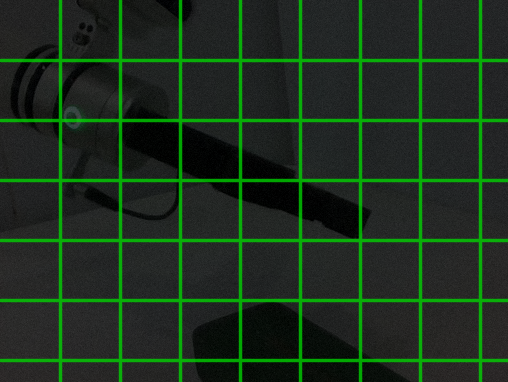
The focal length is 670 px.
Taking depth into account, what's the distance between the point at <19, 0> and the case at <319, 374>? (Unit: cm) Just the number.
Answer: 57.7
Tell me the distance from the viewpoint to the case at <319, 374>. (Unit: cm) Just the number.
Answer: 37.8
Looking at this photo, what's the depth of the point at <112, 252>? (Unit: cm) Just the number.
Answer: 69.1
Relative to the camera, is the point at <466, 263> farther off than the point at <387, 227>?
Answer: No.
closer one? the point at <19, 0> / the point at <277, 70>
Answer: point at <19, 0>
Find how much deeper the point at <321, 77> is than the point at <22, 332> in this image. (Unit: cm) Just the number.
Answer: 32.3
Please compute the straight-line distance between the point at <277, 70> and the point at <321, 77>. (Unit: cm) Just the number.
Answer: 10.8
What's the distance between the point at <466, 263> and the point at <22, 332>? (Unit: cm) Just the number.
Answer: 37.4
